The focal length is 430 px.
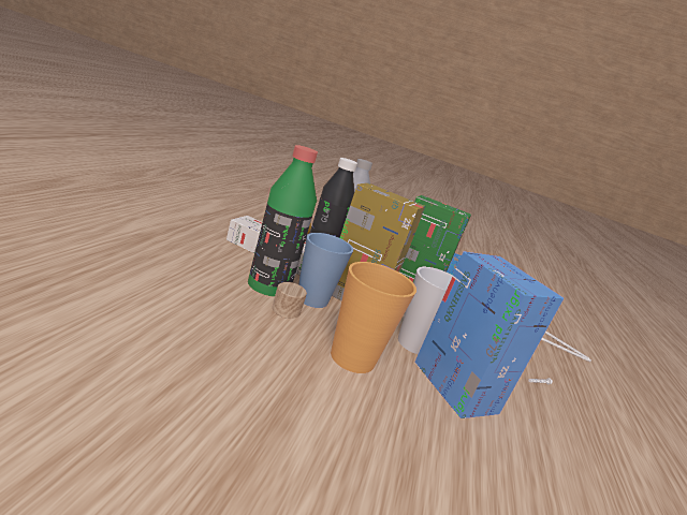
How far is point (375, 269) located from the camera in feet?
1.678

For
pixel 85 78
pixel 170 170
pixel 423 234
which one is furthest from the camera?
pixel 85 78

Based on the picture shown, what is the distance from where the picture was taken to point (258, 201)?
96.5 centimetres

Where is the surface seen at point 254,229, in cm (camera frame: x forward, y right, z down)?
(69.7, -14.3, -4.6)

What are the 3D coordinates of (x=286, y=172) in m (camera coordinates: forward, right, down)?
(0.551, -0.073, -0.109)

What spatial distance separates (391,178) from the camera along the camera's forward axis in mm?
1802

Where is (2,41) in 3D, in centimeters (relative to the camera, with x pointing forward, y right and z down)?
(201.0, -158.2, -100.4)

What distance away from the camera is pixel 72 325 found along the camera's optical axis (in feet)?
1.381

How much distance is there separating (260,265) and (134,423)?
27.2cm

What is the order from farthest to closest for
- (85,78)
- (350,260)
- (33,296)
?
1. (85,78)
2. (350,260)
3. (33,296)

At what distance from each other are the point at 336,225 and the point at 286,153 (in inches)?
37.07

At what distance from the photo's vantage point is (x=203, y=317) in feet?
1.640

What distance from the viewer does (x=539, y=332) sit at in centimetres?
45.6

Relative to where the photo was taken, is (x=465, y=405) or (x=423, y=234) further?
(x=423, y=234)

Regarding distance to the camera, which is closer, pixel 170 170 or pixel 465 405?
pixel 465 405

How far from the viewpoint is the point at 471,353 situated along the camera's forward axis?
467 mm

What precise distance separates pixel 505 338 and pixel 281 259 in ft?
0.953

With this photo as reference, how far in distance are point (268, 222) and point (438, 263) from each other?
0.941ft

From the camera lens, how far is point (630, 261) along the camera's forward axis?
1735 millimetres

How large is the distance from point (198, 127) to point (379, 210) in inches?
46.63

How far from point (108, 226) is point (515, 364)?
57.7 centimetres

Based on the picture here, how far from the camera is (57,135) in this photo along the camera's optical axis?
0.956 metres

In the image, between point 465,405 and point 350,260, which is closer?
point 465,405
